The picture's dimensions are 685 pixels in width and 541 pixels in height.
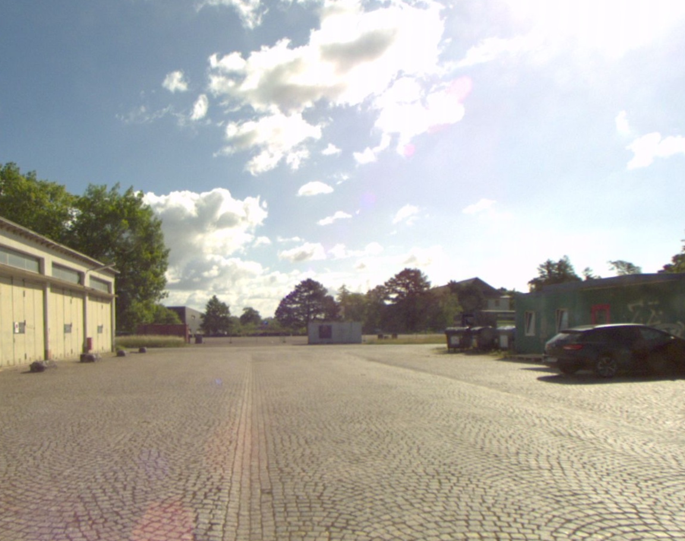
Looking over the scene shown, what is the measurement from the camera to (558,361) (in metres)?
16.1

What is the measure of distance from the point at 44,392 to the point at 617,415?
12.5 m

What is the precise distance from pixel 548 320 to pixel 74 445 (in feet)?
74.8

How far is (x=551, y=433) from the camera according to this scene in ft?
28.8

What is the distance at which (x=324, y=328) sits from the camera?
63.3m

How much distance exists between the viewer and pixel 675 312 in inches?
762

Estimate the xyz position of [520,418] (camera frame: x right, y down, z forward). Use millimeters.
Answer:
(3041, 2677, 10042)

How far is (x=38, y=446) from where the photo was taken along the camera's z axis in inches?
264

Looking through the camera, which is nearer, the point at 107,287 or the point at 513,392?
the point at 513,392

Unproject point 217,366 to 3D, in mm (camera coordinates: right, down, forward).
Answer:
(-5747, 4263, 23198)

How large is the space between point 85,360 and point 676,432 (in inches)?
865

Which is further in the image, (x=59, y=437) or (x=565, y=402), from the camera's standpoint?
(x=565, y=402)

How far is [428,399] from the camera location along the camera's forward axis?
12.2m

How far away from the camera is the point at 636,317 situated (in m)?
20.8

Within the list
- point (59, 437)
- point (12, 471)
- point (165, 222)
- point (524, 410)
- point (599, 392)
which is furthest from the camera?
point (165, 222)

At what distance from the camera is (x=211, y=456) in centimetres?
666

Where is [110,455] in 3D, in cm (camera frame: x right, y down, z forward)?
(-307, 241, 643)

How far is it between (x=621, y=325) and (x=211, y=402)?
16.2 metres

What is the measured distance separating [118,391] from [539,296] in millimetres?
20009

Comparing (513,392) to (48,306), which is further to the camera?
(48,306)

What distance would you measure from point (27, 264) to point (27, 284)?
89 cm

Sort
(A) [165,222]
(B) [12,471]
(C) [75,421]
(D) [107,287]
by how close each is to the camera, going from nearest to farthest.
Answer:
(B) [12,471], (C) [75,421], (D) [107,287], (A) [165,222]

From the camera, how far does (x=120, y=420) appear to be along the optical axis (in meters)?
8.98
